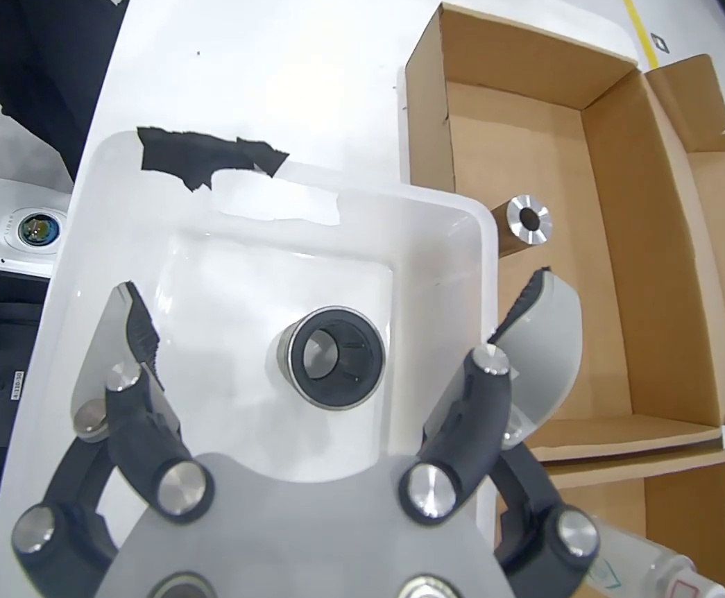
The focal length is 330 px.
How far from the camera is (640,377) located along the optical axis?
303 mm

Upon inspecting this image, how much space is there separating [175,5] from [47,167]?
742mm

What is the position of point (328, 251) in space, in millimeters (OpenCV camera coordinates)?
(-26, -36, 247)

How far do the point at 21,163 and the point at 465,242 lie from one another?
103.4 cm

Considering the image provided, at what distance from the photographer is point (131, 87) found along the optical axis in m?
0.220

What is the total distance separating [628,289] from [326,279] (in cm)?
27.2

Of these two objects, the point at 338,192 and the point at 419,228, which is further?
the point at 419,228

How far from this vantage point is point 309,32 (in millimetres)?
273

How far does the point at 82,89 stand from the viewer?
31.7cm

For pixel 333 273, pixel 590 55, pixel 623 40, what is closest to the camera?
pixel 333 273

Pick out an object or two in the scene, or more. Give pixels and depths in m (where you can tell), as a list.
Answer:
- black-taped tray (89, 243): 0.137 m
- metal sleeve (331, 361)

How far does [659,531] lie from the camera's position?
287 mm

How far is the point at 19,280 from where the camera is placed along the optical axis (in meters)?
0.371

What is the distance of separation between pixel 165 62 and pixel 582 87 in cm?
38.9

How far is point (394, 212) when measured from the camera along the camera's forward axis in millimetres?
183

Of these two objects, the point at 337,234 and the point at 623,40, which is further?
the point at 623,40

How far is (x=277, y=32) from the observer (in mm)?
264

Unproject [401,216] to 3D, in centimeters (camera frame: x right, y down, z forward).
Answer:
(2.1, -4.7, 18.8)
